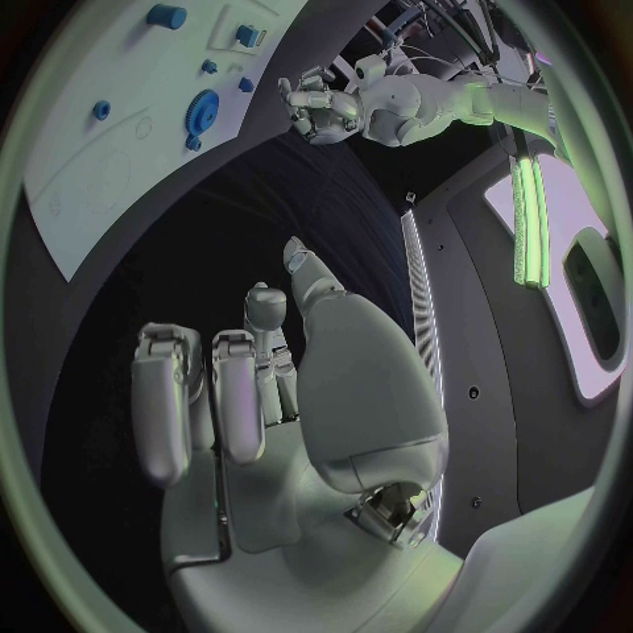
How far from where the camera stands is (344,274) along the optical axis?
4.038 ft

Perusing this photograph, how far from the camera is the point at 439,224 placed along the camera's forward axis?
1.90 meters

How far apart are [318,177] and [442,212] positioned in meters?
1.86

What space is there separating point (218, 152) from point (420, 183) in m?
3.19

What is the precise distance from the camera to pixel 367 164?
2.37 meters

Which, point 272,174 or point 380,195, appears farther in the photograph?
point 380,195

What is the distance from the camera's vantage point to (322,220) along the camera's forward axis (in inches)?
48.21

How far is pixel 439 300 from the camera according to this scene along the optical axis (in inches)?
59.98

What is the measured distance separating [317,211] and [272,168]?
1.325ft

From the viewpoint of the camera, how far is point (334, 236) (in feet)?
4.18

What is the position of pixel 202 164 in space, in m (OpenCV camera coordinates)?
(-0.226, -0.253, 0.276)

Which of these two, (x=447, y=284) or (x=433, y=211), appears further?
(x=433, y=211)

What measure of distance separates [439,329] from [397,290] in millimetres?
529

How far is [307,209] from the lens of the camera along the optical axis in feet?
3.78

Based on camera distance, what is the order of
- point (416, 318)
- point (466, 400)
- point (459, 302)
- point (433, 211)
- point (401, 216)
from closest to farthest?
point (466, 400) < point (459, 302) < point (416, 318) < point (433, 211) < point (401, 216)

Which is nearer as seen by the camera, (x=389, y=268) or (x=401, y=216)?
(x=389, y=268)

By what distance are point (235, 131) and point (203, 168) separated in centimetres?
9.6

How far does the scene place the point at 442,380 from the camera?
1198 mm

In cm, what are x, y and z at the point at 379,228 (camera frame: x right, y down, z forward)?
(77.6, -81.1, 187.1)

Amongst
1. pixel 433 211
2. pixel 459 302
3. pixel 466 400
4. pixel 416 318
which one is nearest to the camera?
pixel 466 400

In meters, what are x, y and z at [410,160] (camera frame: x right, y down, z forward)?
(1.565, -1.981, 2.143)

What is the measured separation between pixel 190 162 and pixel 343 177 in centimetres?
184.7

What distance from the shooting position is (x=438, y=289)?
1.58 m
